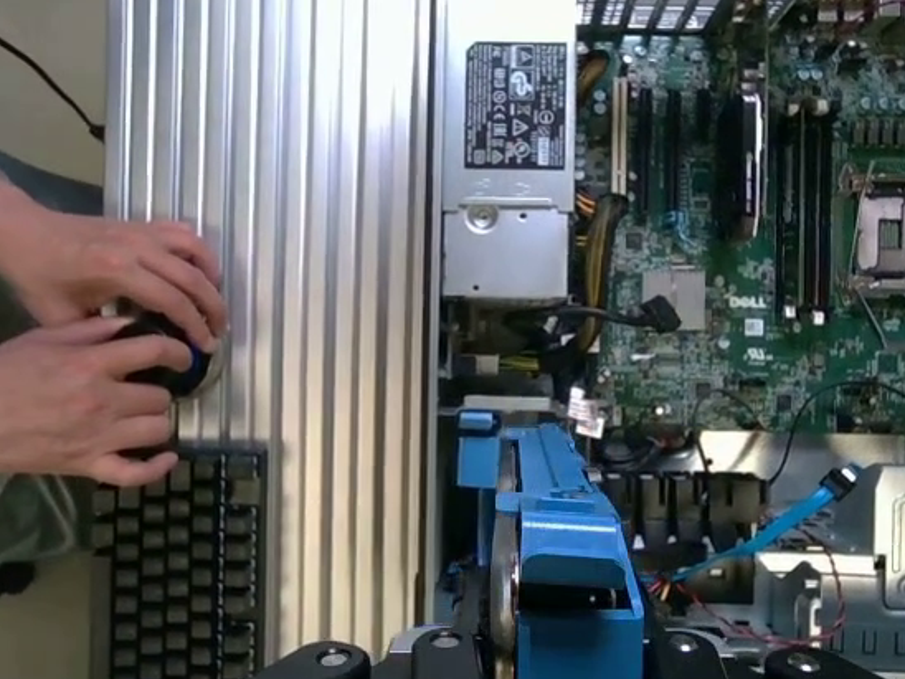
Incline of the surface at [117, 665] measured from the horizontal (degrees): 1 deg
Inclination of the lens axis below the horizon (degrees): 84 deg
